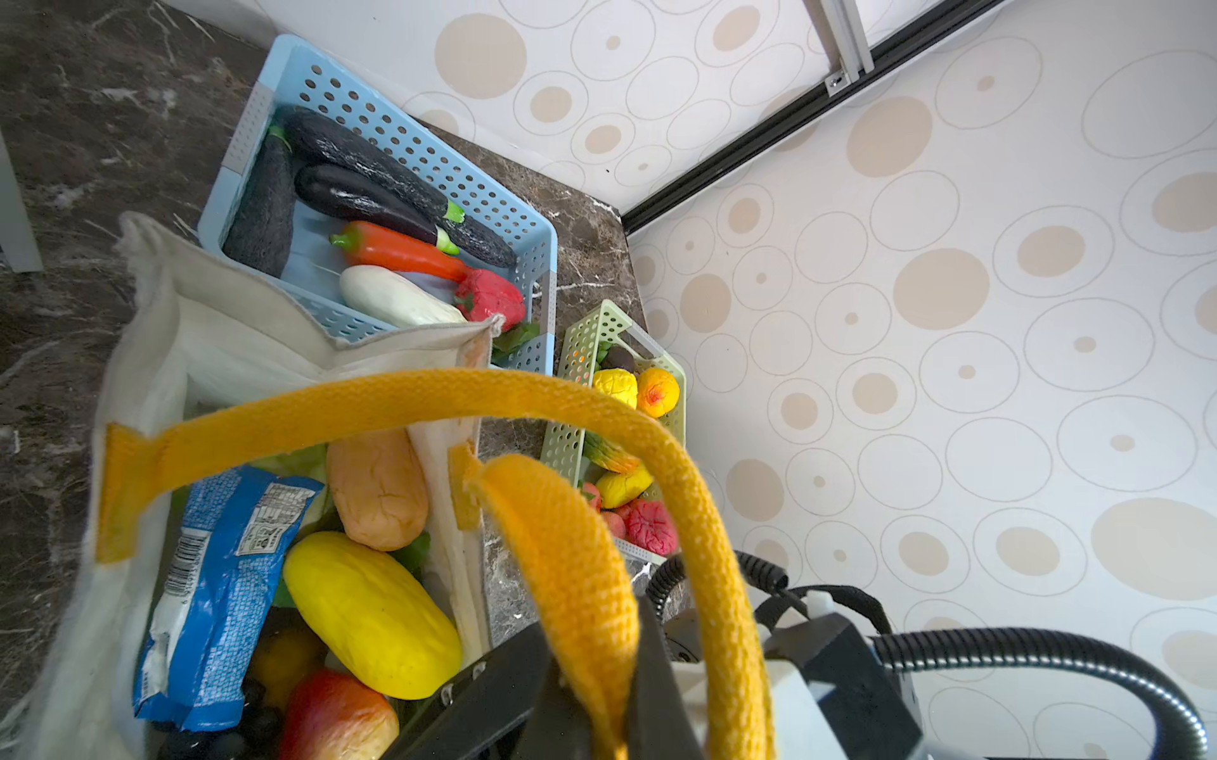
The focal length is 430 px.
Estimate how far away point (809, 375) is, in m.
0.708
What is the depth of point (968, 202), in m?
0.574
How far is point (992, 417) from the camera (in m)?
0.566
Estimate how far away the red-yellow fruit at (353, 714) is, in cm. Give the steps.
True span ~ 6.3 cm
Edge pixels: (286, 714), (395, 714)
Span in pixels = 395 - 286 = 109 px
Distance from the camera = focal length * true span / span in pixels = 430 * 6.3 / 109 = 24.9 cm
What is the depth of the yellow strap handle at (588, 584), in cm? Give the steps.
True span ~ 1.7 cm
Edge pixels: (537, 609), (625, 568)
Span in pixels = sqrt((625 - 537)**2 + (609 - 568)**2) = 97 px
Distance from the camera = focal length * true span / span in pixels = 430 * 1.7 / 97 = 7.5 cm
